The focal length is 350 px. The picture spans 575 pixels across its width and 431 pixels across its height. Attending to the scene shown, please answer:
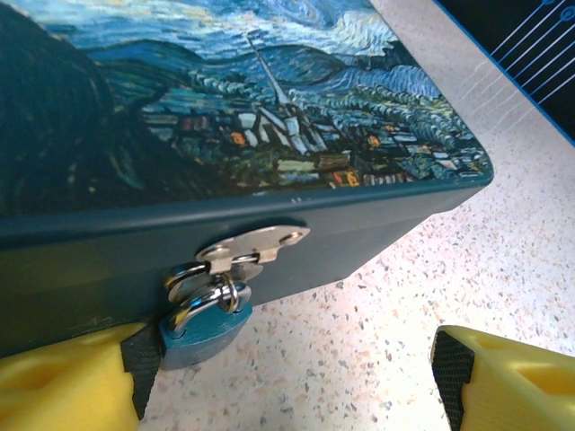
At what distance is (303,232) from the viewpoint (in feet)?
0.228

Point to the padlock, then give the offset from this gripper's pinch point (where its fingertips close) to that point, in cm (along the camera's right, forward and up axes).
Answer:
(205, 325), offset (-2.3, -0.3, 0.6)

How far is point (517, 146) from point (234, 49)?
14.75 inches

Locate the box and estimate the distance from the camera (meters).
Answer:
(269, 135), 0.069 meters

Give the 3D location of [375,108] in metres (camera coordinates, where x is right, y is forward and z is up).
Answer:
(0.023, 0.091, 0.028)

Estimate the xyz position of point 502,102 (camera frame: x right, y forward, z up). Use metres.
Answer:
(0.260, 0.419, 0.136)

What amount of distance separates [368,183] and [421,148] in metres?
0.026

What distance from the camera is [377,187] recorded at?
7.4 centimetres

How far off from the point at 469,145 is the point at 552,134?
1.486 feet

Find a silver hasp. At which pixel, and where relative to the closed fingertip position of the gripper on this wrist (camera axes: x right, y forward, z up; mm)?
(252,247), offset (-8, -26, 28)

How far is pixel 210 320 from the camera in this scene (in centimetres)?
9.1

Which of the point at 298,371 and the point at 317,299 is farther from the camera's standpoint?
the point at 317,299

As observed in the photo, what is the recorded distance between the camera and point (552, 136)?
44.0cm

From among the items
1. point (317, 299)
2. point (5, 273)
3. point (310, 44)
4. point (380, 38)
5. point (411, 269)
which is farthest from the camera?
point (411, 269)

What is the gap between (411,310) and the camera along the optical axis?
16.2 cm

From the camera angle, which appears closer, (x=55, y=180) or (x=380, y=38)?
(x=55, y=180)

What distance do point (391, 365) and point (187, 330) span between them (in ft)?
0.296

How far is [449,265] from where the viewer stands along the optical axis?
0.194 metres

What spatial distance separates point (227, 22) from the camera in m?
0.083

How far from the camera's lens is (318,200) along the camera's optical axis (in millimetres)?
65
